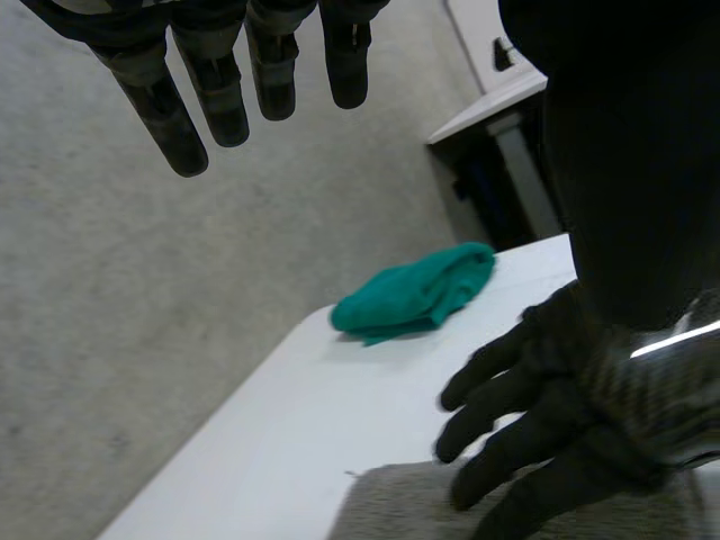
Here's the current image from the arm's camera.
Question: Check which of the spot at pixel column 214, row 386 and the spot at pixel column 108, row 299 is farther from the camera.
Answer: The spot at pixel column 214, row 386

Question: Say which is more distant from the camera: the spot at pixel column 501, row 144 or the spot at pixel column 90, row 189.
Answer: The spot at pixel column 501, row 144

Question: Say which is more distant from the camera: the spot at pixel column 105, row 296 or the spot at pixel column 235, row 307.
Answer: The spot at pixel column 235, row 307

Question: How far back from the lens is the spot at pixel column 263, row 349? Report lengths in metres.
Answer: 0.830 metres

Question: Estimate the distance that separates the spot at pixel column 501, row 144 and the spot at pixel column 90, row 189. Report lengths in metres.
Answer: 1.333 metres

